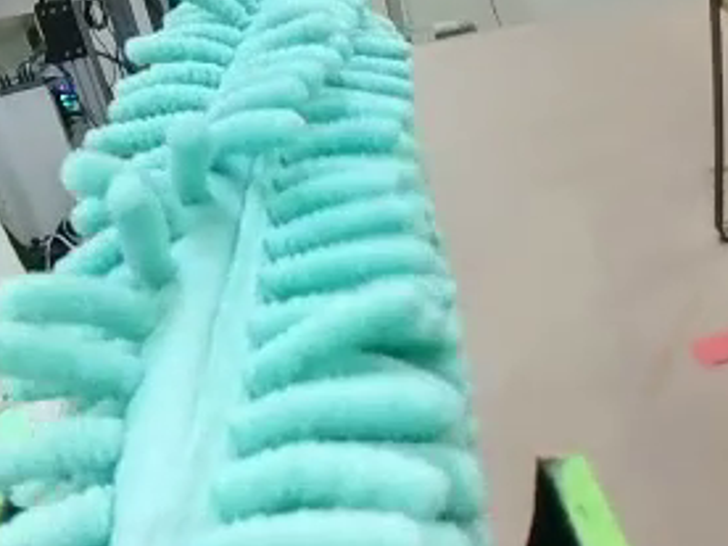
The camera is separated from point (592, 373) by 48.0 cm.
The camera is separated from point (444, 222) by 62.5 cm.
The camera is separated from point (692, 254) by 54.1 cm.
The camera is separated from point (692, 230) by 55.8 cm.
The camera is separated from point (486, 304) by 54.4 cm.
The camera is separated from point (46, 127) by 229.6 cm.
